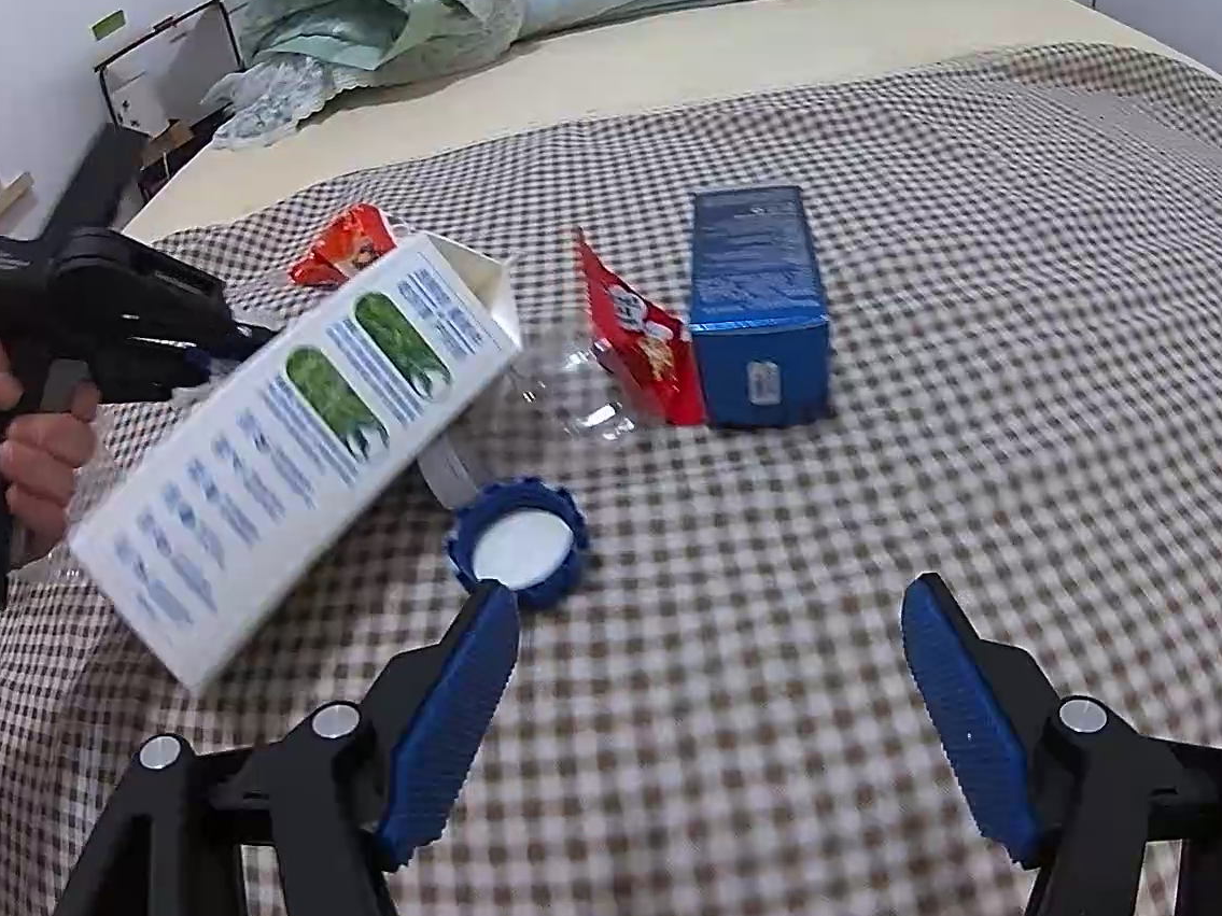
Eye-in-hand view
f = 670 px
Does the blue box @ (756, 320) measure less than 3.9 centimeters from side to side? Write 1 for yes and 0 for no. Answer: 0
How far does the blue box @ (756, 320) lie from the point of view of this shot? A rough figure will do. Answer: 11 inches.
